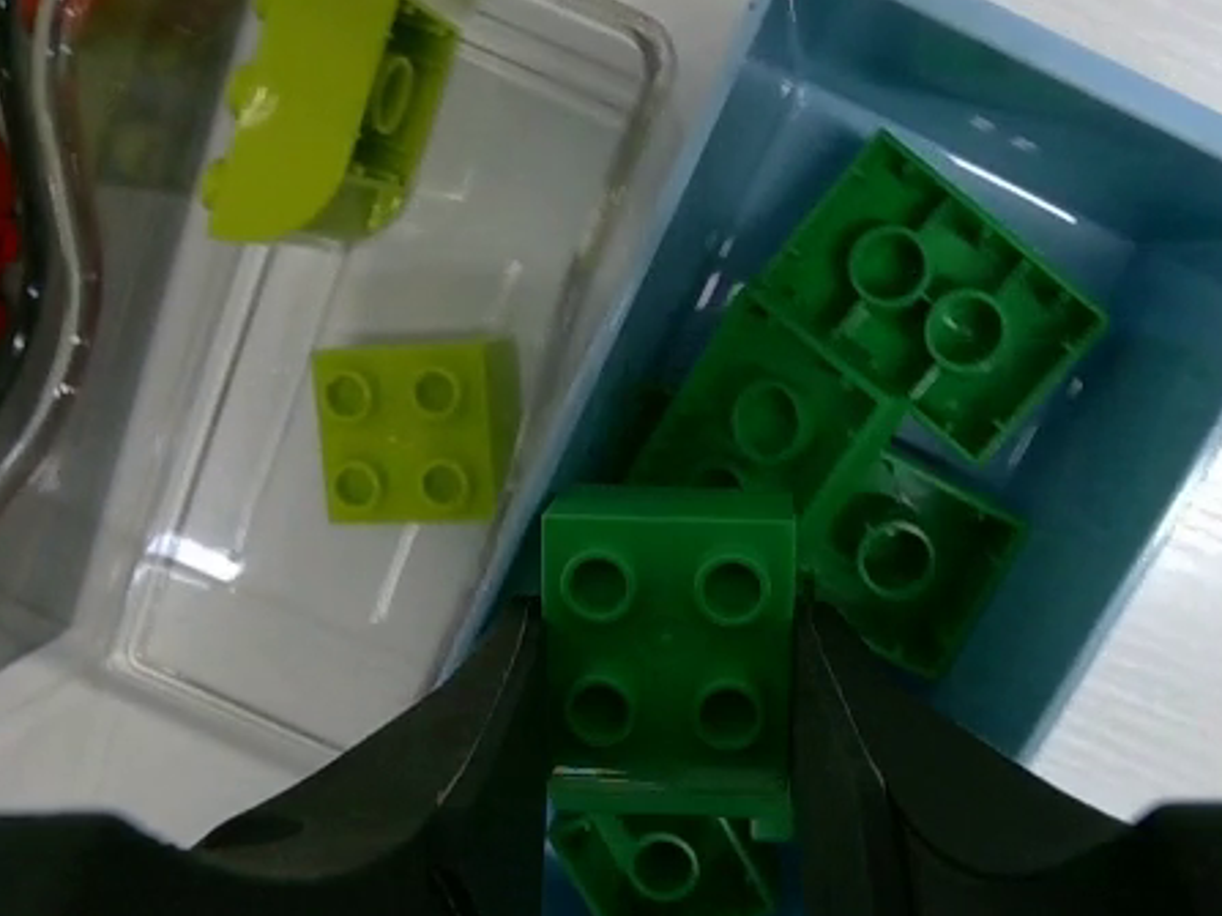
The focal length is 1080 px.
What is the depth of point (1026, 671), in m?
0.155
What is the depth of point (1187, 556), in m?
0.203
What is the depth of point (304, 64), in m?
0.170
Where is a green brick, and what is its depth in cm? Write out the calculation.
Pixel: (419, 419)
Endpoints: (321, 430), (515, 430)
Size in pixels = 515 - 321 = 194 px
Real size ≈ 3.4 cm
Distance = focal length × real size / size in pixels = 1080 × 3.4 / 194 = 18.9 cm
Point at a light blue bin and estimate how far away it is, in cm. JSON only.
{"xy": [1198, 228], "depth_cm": 15.5}
